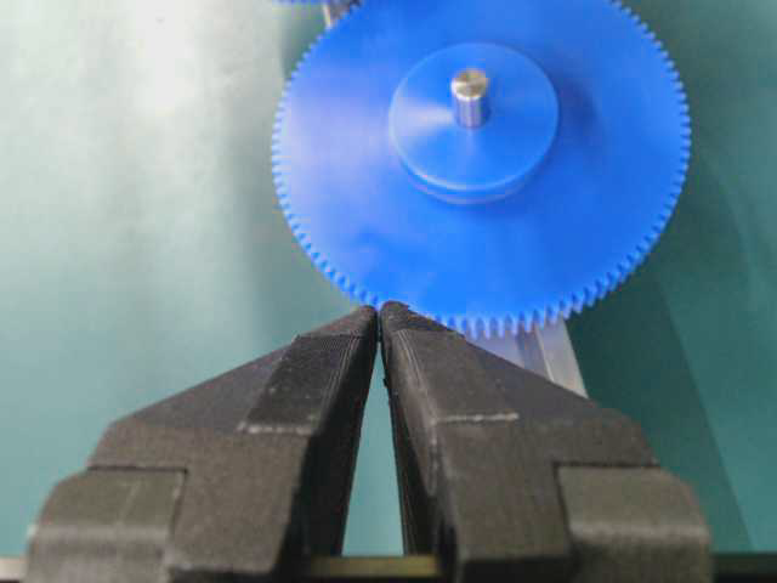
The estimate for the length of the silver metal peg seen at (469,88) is 2.0 centimetres.
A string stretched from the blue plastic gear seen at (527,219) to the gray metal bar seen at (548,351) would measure 4.9 centimetres.
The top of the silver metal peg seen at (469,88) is 7.9 centimetres above the table.
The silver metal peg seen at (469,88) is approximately 1.1 centimetres in width.
